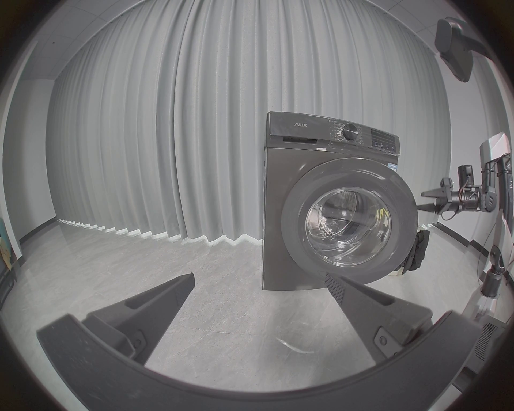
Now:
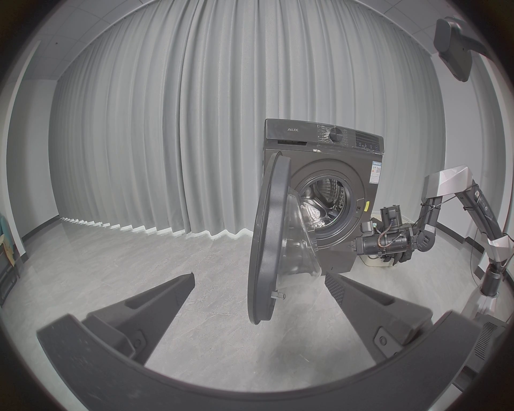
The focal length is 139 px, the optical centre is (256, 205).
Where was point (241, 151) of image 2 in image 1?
[241, 151]
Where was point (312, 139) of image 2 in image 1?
[323, 136]
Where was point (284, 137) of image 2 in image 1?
[290, 133]
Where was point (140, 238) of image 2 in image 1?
[135, 243]
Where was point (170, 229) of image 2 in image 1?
[166, 233]
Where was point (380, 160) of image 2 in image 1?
[395, 162]
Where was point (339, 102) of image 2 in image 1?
[345, 99]
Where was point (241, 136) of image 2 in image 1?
[241, 134]
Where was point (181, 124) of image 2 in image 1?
[176, 121]
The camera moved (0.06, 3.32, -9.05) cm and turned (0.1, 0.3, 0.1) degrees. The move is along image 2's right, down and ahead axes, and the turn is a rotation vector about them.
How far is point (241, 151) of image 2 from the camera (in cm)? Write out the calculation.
Same point in image 1: (241, 151)
Lens distortion: small
With the camera's turn undone = (241, 151) rotated by (-0.1, -0.3, -0.1) degrees = (240, 151)
Parallax in x = 240 - 241 = -1 px, too small to triangulate
Estimated depth ≈ 103.9 cm
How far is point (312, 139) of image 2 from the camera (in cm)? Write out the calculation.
Same point in image 1: (323, 136)
Lens distortion: too large to triangulate
Estimated depth ≈ 51.0 cm
